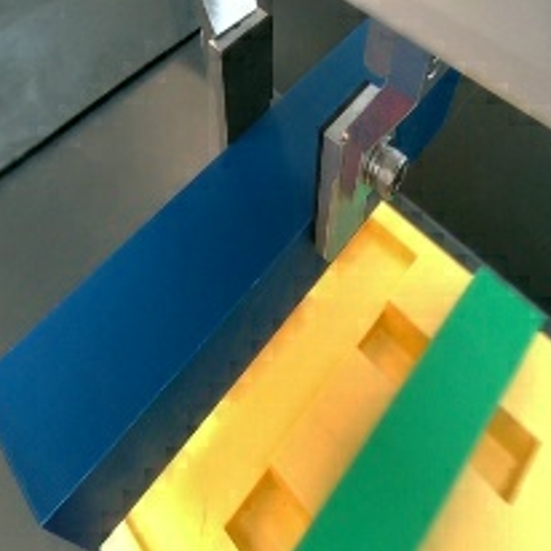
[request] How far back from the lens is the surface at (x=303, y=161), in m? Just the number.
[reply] 0.151
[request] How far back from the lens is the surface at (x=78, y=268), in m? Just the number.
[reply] 0.332
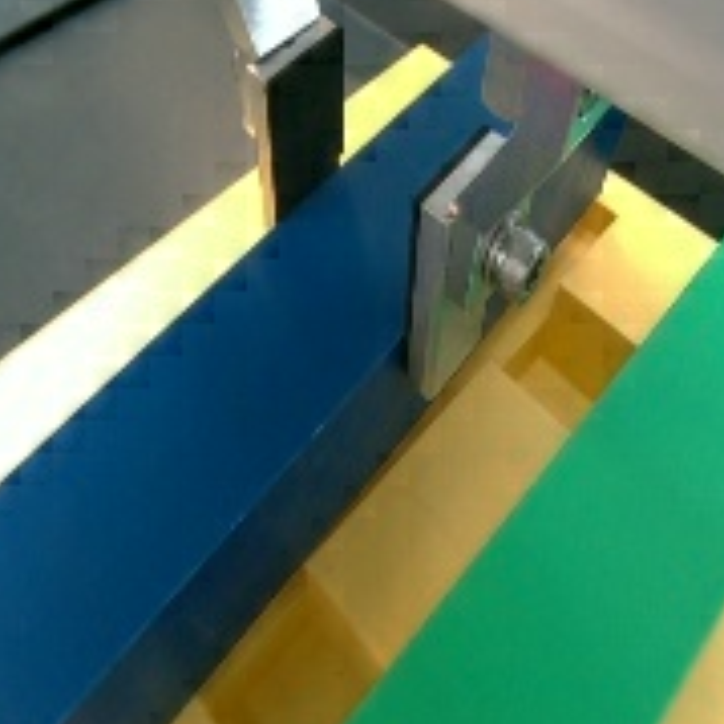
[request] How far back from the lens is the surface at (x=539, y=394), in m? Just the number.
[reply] 0.205
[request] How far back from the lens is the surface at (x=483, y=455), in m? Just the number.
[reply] 0.163
